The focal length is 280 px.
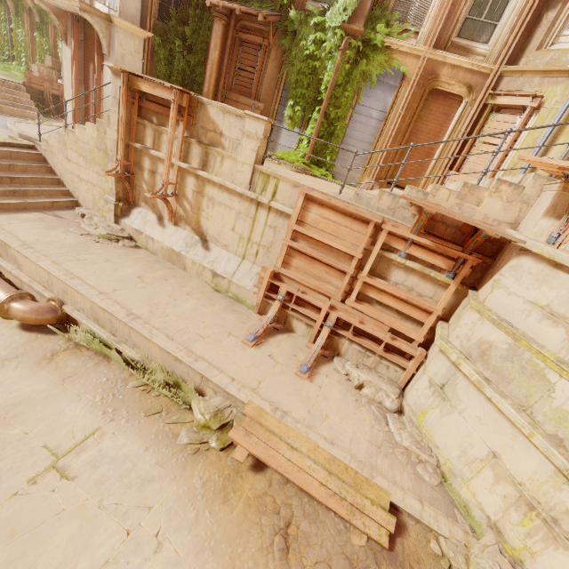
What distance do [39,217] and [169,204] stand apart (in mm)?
4158

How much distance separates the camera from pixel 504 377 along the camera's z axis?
175 inches

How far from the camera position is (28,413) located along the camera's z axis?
195 inches

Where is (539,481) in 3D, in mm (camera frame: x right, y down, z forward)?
(3469, 2682, 3875)

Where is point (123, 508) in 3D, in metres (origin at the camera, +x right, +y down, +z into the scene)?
(-2.25, 3.13, 3.96)

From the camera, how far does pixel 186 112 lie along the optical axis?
7.38m

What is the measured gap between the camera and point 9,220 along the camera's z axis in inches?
317

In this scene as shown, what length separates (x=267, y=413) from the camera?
5.11 m

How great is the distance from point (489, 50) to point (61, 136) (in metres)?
14.2

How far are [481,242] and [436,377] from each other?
2.70m

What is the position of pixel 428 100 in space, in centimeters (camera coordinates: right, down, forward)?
(511, -649, 1006)

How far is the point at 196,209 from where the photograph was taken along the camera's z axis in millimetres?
8258

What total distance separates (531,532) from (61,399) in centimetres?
773

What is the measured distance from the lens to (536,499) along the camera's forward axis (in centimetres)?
387

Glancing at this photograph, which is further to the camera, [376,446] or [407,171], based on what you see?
[407,171]

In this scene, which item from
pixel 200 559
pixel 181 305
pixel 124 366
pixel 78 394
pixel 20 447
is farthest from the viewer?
pixel 181 305

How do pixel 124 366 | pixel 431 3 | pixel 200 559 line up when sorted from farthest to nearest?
pixel 431 3 → pixel 124 366 → pixel 200 559

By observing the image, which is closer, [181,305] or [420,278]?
[420,278]

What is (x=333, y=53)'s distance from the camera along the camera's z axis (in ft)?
32.6

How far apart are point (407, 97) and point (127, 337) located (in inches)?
451

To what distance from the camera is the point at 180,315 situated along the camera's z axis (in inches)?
267

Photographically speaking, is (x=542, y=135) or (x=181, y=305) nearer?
(x=181, y=305)

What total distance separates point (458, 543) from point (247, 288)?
249 inches
